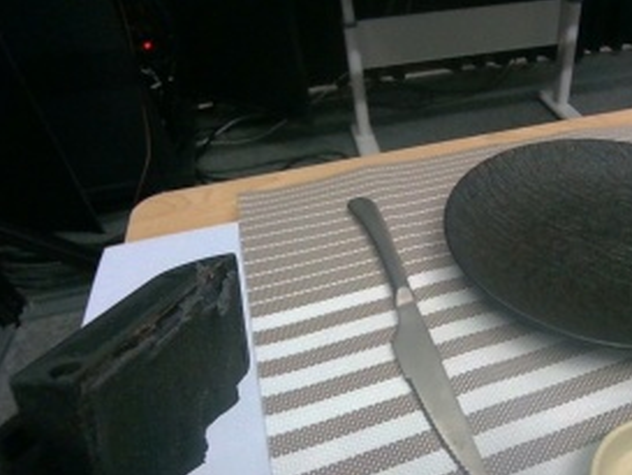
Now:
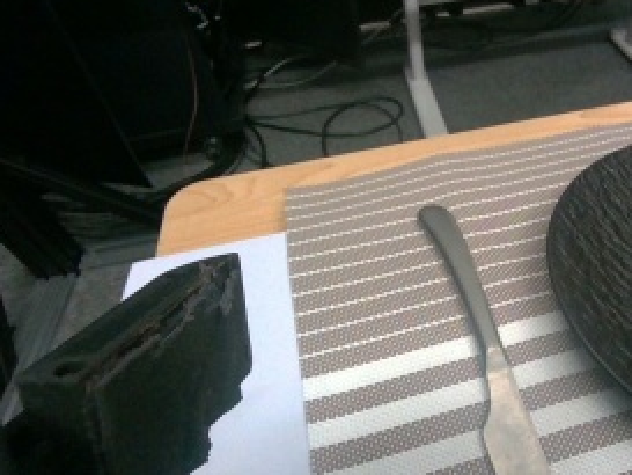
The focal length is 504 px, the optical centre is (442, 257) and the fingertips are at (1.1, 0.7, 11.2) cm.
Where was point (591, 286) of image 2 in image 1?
[478, 242]
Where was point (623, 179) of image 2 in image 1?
[507, 171]
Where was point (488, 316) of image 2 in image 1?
[400, 269]
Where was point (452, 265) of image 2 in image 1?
[374, 238]
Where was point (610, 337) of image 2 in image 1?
[491, 274]
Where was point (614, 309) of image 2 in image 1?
[495, 257]
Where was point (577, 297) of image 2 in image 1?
[468, 250]
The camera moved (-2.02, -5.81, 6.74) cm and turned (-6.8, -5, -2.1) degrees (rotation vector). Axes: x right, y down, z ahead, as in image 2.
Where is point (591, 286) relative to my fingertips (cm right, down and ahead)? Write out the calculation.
Same point in image 1: (478, 242)
Lens distortion: small
Without the rotation = (478, 242) rotated by (6.8, 5, 2.1) degrees = (525, 183)
Disparity in y = 183 - 286 = -103 px
Pixels from centre = 183 - 257 = -74 px
Depth = (focal length * move down - pixels from centre * move ahead) / disparity = (504 * (-5.81) - (-74) * 6.74) / (-103) = (-2928.24 - (-498.76)) / (-103) = -2429.48 / (-103) = 23.6 cm
Right of the camera = (x - centre x) * depth / focal length = (591 - 442) * 23.6 / 504 = 7.0 cm
Down from the camera = (y - centre y) * depth / focal length = (286 - 257) * 23.6 / 504 = 1.4 cm
Offset = (right, down, depth) - fingertips = (7.0, 1.4, 23.6) - (1.1, 0.7, 11.2) = (5.9, 0.7, 12.4) cm
Between the fingers? no
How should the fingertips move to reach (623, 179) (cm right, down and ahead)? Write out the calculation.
Same point in image 1: (507, 171)
Lens distortion: small
Without the rotation = (507, 171) rotated by (6.8, 5, 2.1) degrees = (559, 109)
Disparity in y = 109 - 179 = -70 px
Pixels from centre = 109 - 257 = -148 px
Depth = (focal length * move down - pixels from centre * move ahead) / disparity = (504 * (-5.81) - (-148) * 6.74) / (-70) = (-2928.24 - (-997.52)) / (-70) = -1930.72 / (-70) = 27.6 cm
Right of the camera = (x - centre x) * depth / focal length = (623 - 442) * 27.6 / 504 = 9.9 cm
Down from the camera = (y - centre y) * depth / focal length = (179 - 257) * 27.6 / 504 = -4.3 cm
Offset = (right, down, depth) - fingertips = (9.9, -4.3, 27.6) - (1.1, 0.7, 11.2) = (8.8, -5.0, 16.4) cm
Between the fingers? no
